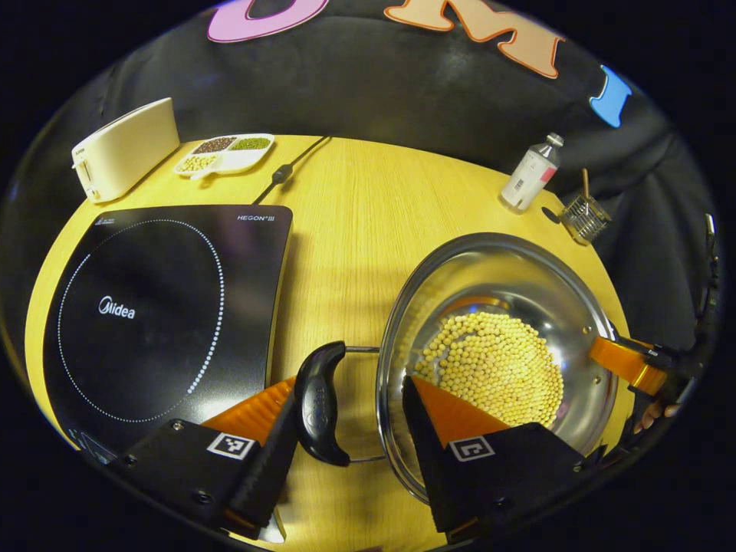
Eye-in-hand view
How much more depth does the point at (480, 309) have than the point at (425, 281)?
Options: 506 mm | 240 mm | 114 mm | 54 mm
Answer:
54 mm
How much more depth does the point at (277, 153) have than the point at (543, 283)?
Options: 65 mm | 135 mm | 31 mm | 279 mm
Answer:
135 mm
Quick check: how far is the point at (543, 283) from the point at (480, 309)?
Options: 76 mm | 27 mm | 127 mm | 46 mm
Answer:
76 mm
